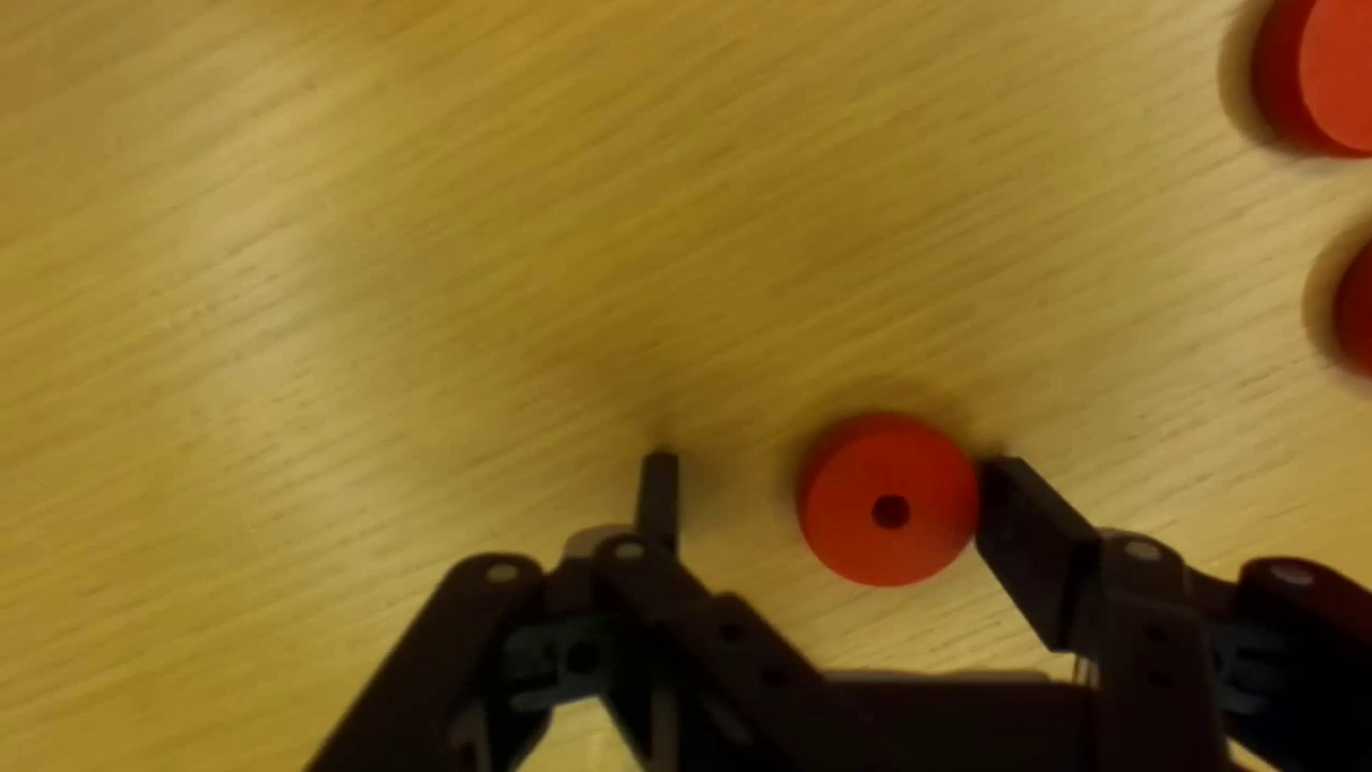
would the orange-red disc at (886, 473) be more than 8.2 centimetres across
Nope.

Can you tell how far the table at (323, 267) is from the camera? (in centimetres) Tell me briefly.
Relative to the camera, the table at (323, 267) sits at a depth of 15.1 centimetres.

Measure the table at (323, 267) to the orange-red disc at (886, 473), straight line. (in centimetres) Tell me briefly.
Straight-line distance, the table at (323, 267) to the orange-red disc at (886, 473): 11.6 centimetres.

